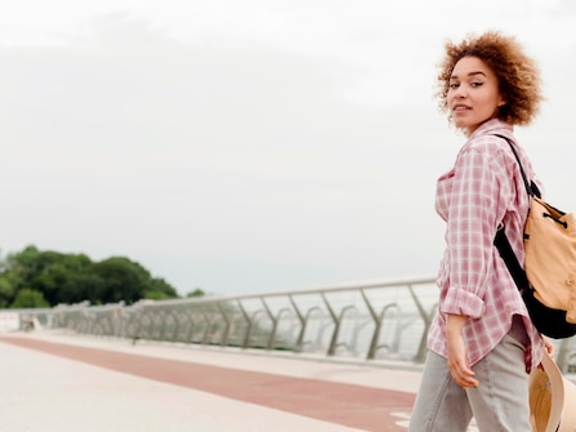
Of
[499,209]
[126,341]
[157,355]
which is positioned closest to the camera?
[499,209]

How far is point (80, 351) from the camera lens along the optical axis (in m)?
23.2

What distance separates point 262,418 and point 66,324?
158 ft

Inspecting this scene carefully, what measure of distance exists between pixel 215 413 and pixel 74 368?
7.60 m

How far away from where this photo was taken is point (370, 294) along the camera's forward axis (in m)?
14.9

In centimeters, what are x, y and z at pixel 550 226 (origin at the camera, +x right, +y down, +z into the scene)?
(66, 3, 270)

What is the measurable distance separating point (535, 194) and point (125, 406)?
599cm

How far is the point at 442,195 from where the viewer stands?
2.84 m

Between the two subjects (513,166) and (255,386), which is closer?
(513,166)

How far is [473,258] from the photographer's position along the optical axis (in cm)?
265

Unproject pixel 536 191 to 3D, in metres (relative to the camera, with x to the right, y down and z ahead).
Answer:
(0.66, -0.07, 2.85)

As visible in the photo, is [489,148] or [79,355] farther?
[79,355]

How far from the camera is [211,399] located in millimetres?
9064

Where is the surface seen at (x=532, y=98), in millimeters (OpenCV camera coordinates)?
(679, -325, 2969)

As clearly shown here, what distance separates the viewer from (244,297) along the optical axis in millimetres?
20299

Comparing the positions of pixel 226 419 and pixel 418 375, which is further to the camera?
pixel 418 375

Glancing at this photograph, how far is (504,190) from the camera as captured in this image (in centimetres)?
271

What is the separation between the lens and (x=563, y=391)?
2.87 meters

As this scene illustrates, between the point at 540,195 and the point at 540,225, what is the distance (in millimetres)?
172

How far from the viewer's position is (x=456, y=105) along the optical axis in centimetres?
297

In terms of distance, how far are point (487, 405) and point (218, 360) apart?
14939 mm

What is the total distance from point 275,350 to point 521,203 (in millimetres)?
16720

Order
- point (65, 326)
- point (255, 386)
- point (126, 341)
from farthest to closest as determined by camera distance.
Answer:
point (65, 326)
point (126, 341)
point (255, 386)
